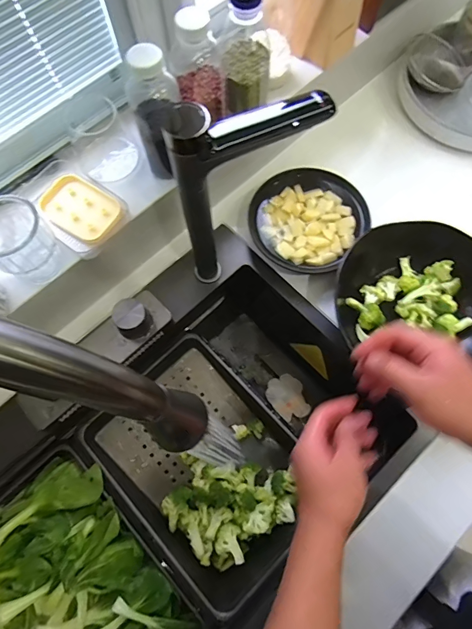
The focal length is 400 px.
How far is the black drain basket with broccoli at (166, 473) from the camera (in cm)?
63.5
